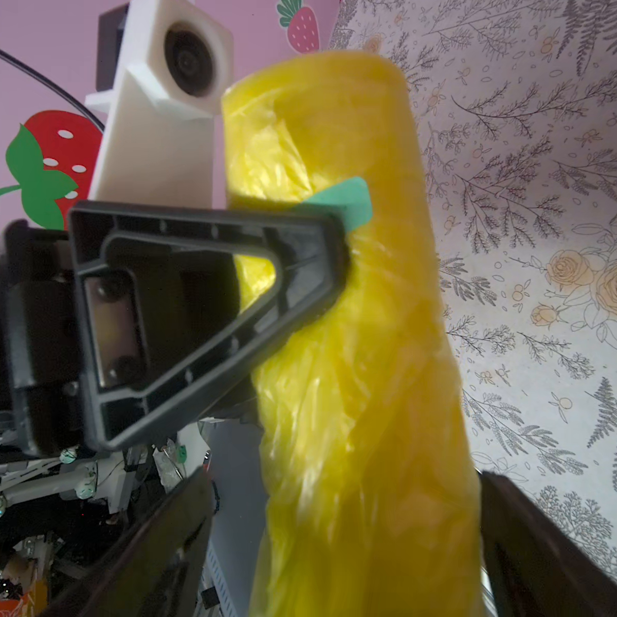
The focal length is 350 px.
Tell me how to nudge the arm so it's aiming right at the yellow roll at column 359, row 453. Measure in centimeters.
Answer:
right 0.4 centimeters; up 2.4 centimeters
